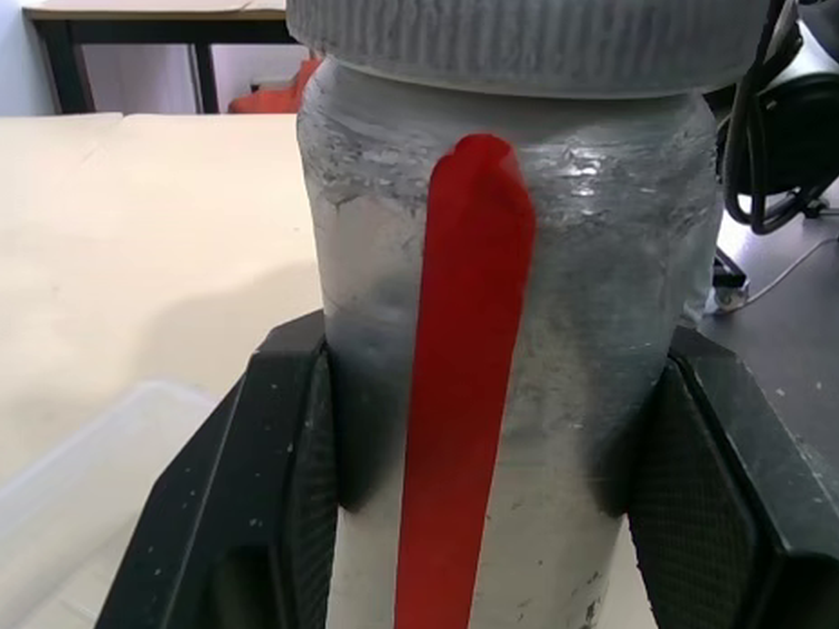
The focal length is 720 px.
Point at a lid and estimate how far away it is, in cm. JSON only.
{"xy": [492, 13], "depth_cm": 5.9}
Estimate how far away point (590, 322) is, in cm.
6.9
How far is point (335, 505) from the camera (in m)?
0.085
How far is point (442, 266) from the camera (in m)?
0.066
